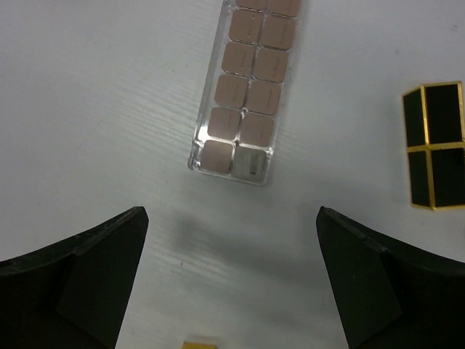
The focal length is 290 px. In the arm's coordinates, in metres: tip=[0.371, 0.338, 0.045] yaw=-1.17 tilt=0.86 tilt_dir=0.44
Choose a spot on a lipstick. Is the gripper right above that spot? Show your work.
Lipstick: at (434, 145)
Where the gripper would land: (233, 204)
Error right in the picture ≈ 0.117 m
Error up in the picture ≈ 0.036 m
Picture right, in the arm's axes = (cos(yaw), sin(yaw)) = (cos(-1.17), sin(-1.17)) = (0.390, -0.921)
Picture up, in the arm's axes = (-sin(yaw), cos(yaw)) = (0.921, 0.390)
Move = error right · picture right + error up · picture up = 0.117 · (0.390, -0.921) + 0.036 · (0.921, 0.390) = (0.079, -0.094) m
Target = tip + move = (0.371, 0.338) + (0.079, -0.094) = (0.450, 0.244) m
Length of the move = √(0.079² + (-0.094)²) = 0.123 m
Lined up (within 0.02 m)? 0.123 ≥ 0.02, so no
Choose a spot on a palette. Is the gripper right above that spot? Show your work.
Palette: at (247, 94)
Where the gripper would land: (233, 204)
Error right in the picture ≈ 0.009 m
Error up in the picture ≈ 0.071 m
Picture right, in the arm's axes = (cos(yaw), sin(yaw)) = (cos(-1.17), sin(-1.17)) = (0.390, -0.921)
Picture up, in the arm's axes = (-sin(yaw), cos(yaw)) = (0.921, 0.390)
Move = error right · picture right + error up · picture up = 0.009 · (0.390, -0.921) + 0.071 · (0.921, 0.390) = (0.069, 0.019) m
Target = tip + move = (0.371, 0.338) + (0.069, 0.019) = (0.440, 0.357) m
Length of the move = √(0.069² + 0.019²) = 0.072 m
Lined up (within 0.02 m)? 0.072 ≥ 0.02, so no
